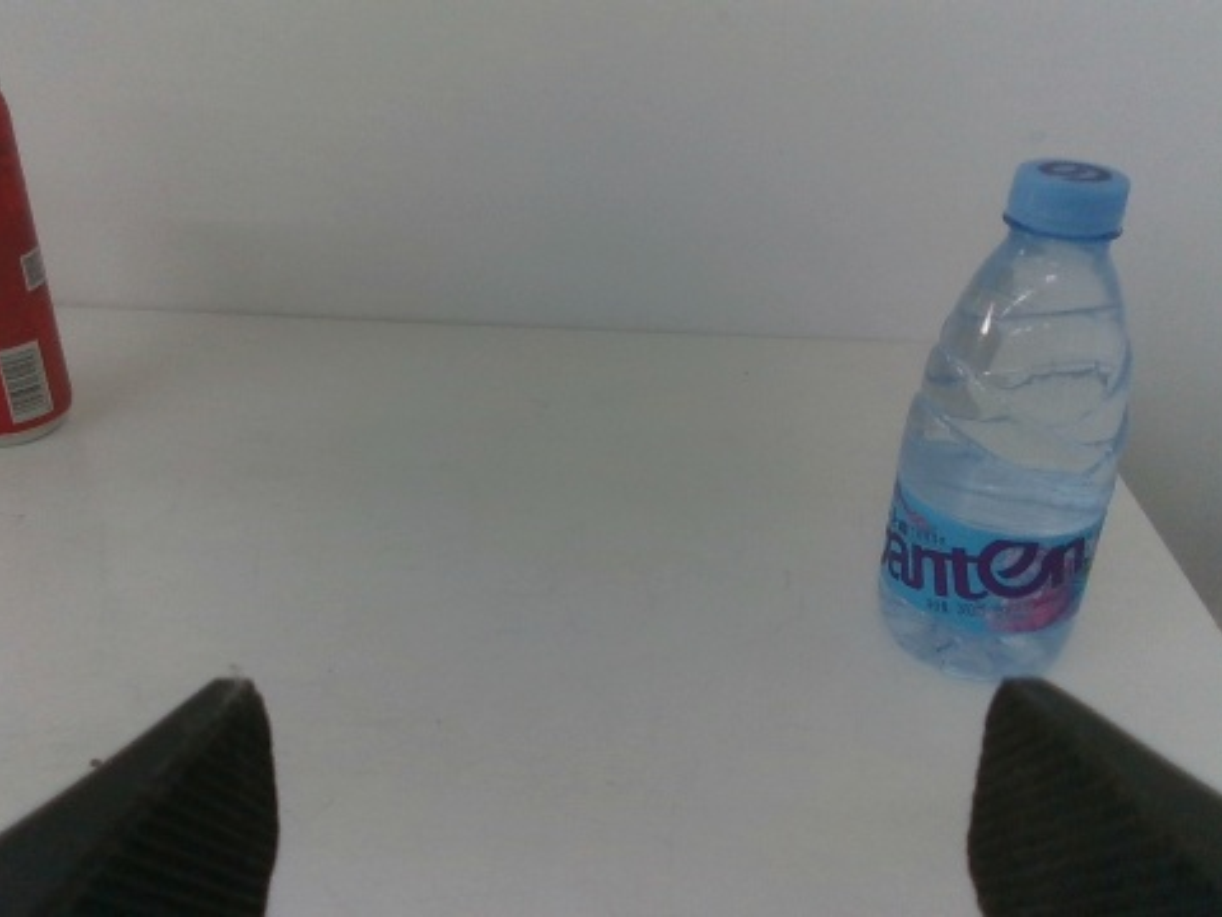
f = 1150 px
The bottle at column 1014, row 424 width? (in m) Leave out the unit.
=> 0.063
If you measured the bottle at column 1014, row 424 with a tape, what would you get along its longest side? (in m) Leave out the unit.
=> 0.165
